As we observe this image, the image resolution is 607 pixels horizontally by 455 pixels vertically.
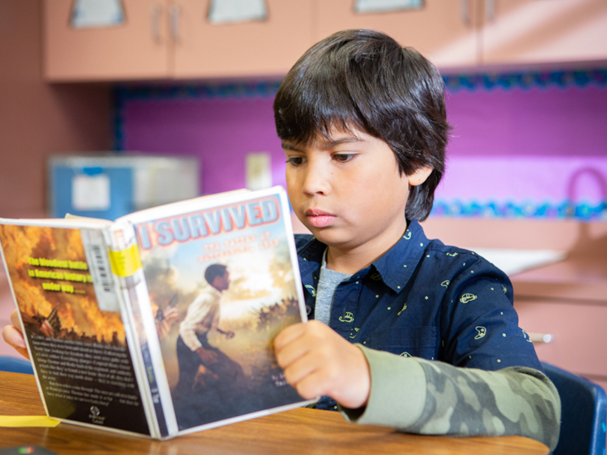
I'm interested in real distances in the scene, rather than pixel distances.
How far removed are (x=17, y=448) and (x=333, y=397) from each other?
0.90ft

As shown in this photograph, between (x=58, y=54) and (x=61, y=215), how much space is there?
1.92ft

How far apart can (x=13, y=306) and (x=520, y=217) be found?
167 centimetres

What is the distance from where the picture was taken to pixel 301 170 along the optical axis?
34.7 inches

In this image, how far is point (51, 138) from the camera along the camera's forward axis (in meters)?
2.46

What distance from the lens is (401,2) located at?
1948 mm

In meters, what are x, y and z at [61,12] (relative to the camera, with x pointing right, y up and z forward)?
(-0.87, 0.77, 2.37)

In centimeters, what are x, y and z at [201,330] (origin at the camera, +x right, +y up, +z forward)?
(-9, -9, 59)

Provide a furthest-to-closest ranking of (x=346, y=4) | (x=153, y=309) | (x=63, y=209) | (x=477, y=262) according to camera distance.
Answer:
(x=63, y=209) → (x=346, y=4) → (x=477, y=262) → (x=153, y=309)

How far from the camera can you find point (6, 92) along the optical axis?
2248mm

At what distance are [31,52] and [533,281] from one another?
186 centimetres

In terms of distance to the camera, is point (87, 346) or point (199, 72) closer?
point (87, 346)

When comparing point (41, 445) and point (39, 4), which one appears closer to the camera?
point (41, 445)

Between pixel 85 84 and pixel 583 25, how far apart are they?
1.79 metres

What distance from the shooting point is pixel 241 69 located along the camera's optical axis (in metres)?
2.17

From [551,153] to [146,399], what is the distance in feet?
6.14

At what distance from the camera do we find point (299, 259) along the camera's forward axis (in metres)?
1.02

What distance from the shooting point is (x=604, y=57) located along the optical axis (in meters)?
1.81

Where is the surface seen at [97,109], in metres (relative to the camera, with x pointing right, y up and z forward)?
(-0.84, 0.48, 2.67)

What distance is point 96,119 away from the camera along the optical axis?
267cm

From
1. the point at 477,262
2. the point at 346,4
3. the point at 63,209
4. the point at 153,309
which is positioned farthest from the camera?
the point at 63,209

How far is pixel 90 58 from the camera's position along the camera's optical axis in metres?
2.34

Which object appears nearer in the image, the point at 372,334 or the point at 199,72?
the point at 372,334
